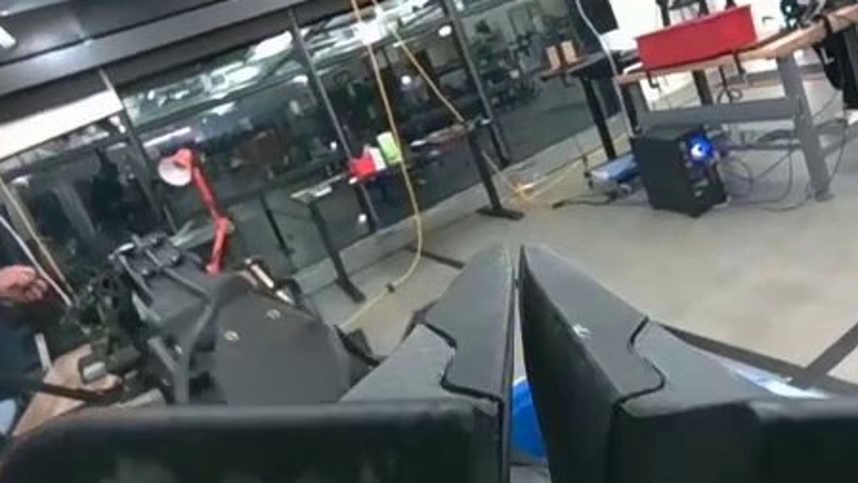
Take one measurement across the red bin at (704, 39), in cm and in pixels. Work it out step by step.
Real size ≈ 68.6 cm
Edge pixels: (641, 56), (753, 24)
Size in pixels = √((753 − 641)² + (56 − 24)²) = 116 px
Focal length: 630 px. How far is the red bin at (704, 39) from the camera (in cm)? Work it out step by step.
Distance = focal length × real size / size in pixels = 630 × 68.6 / 116 = 372.6 cm
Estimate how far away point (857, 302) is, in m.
2.287
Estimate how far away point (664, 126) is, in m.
3.850
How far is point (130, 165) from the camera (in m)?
4.735
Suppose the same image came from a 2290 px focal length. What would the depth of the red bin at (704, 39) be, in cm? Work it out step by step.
Distance = focal length × real size / size in pixels = 2290 × 68.6 / 116 = 1354.3 cm
